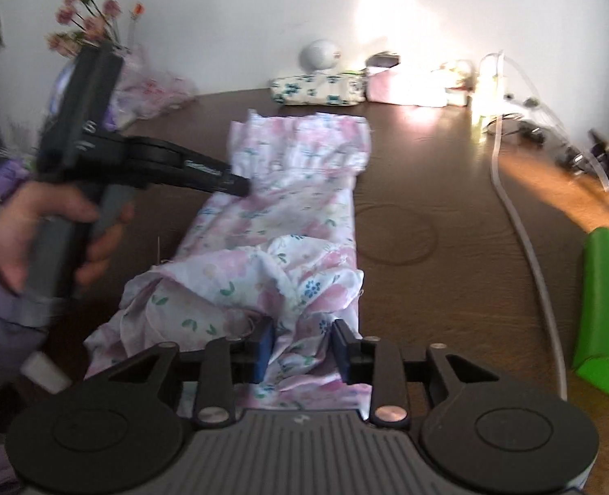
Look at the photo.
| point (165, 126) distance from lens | 23.5 in |
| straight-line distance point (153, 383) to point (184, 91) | 36.0 in |
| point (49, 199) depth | 4.8 in |
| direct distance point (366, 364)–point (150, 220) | 11.1 in |
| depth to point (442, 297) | 7.4 in |
